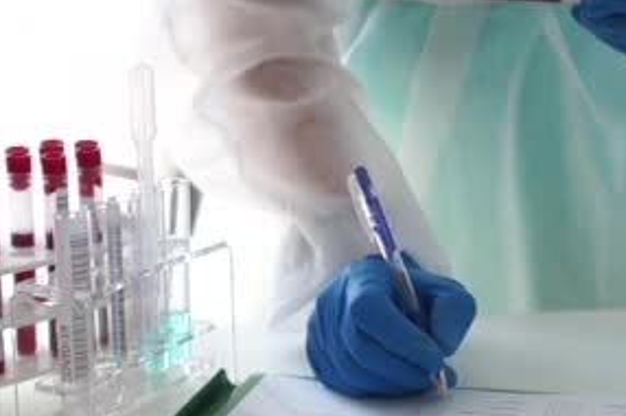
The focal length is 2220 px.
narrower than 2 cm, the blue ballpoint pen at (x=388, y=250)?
Yep.

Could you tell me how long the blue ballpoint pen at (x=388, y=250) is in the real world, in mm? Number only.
133

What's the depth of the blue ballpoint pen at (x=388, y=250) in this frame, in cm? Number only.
121.1

